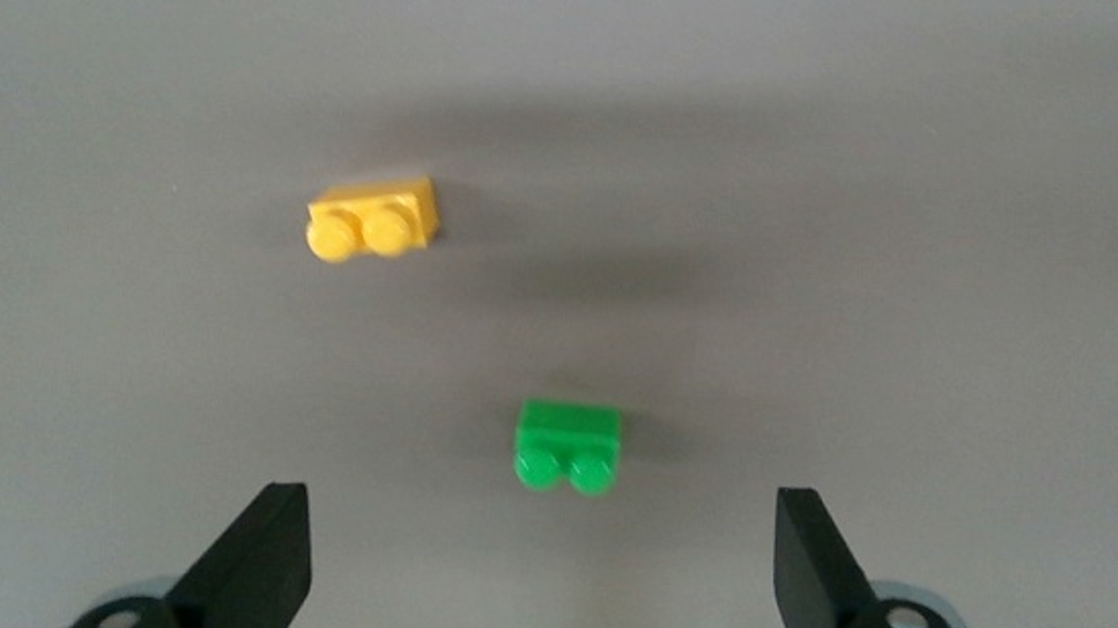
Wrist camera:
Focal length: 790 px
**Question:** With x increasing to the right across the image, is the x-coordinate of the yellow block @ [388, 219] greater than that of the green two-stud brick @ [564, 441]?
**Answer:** No.

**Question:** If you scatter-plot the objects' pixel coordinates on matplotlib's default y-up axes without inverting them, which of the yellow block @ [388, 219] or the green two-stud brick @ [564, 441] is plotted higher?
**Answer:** The green two-stud brick.

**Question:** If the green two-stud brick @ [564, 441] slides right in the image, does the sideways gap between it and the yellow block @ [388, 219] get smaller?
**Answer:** No.

